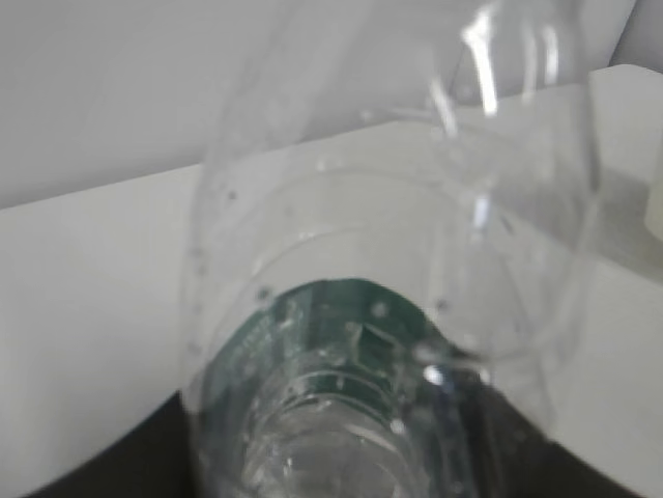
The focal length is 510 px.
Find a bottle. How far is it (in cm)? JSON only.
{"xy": [390, 267], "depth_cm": 25.9}
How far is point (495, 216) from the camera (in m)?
0.320
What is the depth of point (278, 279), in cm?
23.6
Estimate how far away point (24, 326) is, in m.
0.191
